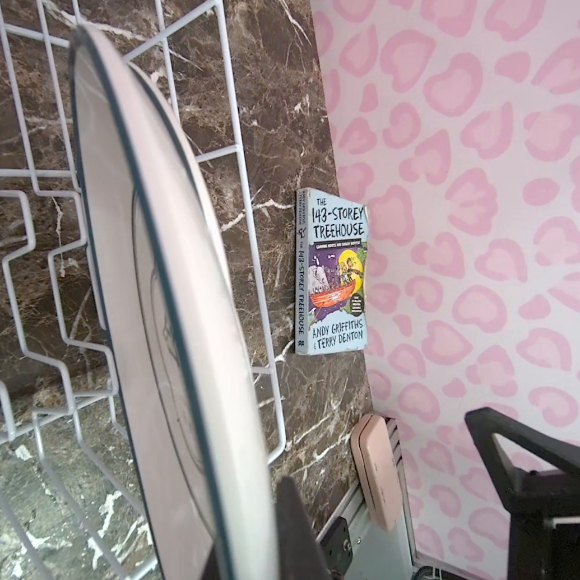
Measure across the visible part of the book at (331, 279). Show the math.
True span ≈ 19.6 cm
Opposite edges: (331, 352), (332, 195)
Span in the image = √((332 − 331)² + (352 − 195)²) = 157 px
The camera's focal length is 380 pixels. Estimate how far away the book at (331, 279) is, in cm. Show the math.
Depth = focal length × true span / span in the image = 380 × 19.6 / 157 = 47.4 cm
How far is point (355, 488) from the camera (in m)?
0.583
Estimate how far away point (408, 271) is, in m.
0.622
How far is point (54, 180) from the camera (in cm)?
26.8
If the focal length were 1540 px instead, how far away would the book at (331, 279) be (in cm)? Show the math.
Depth = focal length × true span / span in the image = 1540 × 19.6 / 157 = 192.3 cm
